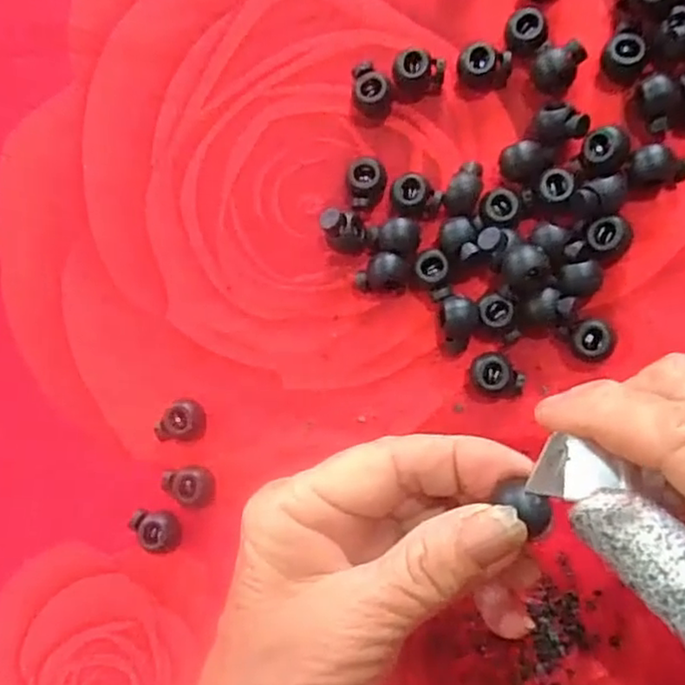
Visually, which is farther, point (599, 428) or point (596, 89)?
point (596, 89)

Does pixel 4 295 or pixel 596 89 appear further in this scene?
pixel 4 295

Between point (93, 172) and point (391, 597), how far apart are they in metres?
0.203

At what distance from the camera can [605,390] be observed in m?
0.180

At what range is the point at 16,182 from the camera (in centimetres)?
27.4

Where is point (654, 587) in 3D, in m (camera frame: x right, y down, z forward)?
(0.077, 0.061, 0.163)

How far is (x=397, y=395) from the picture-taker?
0.815ft

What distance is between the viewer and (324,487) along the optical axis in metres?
0.192

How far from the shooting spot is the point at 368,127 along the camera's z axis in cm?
25.6

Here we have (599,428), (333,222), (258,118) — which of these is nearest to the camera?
(599,428)

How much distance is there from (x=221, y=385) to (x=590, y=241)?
0.479ft

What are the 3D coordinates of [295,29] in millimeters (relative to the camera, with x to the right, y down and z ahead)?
(-19, -125, 263)

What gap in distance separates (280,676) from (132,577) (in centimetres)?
10.8

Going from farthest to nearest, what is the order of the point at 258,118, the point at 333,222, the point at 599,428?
the point at 258,118, the point at 333,222, the point at 599,428

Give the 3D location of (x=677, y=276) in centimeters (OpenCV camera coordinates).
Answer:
(11.7, -2.3, 22.9)

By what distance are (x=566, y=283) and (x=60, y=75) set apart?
221mm

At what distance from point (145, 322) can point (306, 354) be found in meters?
0.068

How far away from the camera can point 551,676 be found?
23.0 centimetres

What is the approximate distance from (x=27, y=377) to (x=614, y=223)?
234 mm

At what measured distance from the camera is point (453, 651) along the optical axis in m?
0.240

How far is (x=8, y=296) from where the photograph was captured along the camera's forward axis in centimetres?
27.3

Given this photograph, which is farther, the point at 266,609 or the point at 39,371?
the point at 39,371

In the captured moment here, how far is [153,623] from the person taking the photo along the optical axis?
0.256m
